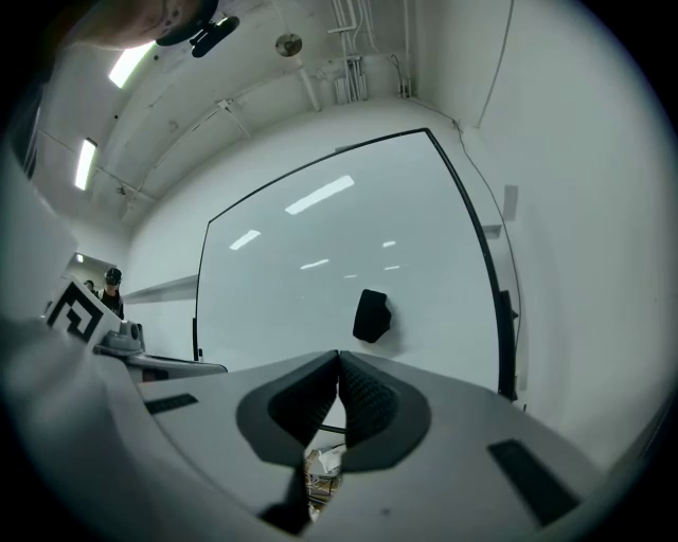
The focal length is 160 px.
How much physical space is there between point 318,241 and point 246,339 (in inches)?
16.28

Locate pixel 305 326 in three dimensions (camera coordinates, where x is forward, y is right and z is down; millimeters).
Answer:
(410, -92, 150)

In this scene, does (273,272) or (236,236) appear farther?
(236,236)

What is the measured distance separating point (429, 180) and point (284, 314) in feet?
1.838

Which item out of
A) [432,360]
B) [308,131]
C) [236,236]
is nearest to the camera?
[432,360]

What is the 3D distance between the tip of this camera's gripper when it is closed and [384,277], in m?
0.284

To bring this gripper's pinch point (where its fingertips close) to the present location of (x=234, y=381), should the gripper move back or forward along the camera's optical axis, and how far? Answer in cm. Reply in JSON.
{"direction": "back", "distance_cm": 5.3}

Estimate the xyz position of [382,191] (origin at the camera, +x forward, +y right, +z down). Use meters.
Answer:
(0.416, 0.121, -0.225)

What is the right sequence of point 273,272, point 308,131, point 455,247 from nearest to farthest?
point 455,247
point 273,272
point 308,131

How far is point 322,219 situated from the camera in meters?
0.467

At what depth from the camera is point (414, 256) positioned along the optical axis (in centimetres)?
35.0

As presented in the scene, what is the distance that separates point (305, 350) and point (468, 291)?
420mm

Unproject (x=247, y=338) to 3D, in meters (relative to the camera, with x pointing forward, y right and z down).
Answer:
(0.480, -0.318, 0.232)

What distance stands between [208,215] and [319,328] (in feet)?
4.900

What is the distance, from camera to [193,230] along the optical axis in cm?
116.7

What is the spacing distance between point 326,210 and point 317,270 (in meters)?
0.189

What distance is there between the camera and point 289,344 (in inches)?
16.39

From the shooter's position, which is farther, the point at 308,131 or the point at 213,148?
the point at 213,148

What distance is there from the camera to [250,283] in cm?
52.4

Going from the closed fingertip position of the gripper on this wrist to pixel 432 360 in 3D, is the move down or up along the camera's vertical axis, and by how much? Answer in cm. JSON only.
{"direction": "down", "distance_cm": 14.0}

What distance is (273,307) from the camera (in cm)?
46.3

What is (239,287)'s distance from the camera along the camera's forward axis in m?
0.542

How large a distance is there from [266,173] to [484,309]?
4.830 ft

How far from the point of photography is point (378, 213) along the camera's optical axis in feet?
1.332

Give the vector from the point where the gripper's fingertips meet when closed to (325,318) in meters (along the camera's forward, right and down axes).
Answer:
(0.289, -0.029, 0.068)

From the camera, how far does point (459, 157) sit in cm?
76.2

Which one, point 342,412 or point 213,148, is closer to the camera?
point 342,412
